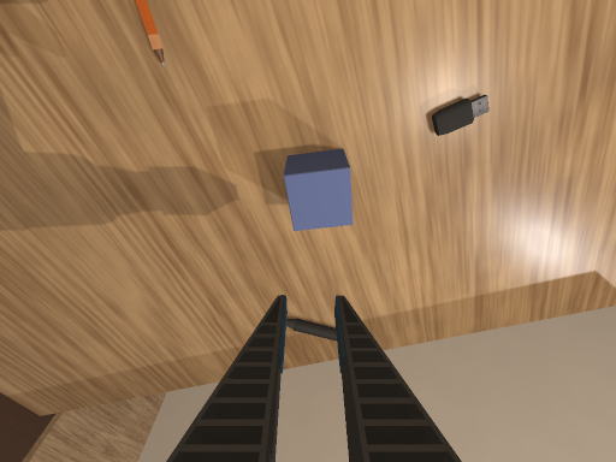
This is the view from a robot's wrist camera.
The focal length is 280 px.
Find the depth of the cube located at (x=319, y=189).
around 19.6 cm
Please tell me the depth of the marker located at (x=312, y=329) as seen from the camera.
around 32.5 cm
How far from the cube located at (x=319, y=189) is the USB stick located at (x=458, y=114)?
around 11.5 cm
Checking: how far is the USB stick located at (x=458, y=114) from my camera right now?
around 20.3 cm
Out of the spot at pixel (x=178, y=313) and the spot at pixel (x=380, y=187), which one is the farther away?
the spot at pixel (x=178, y=313)
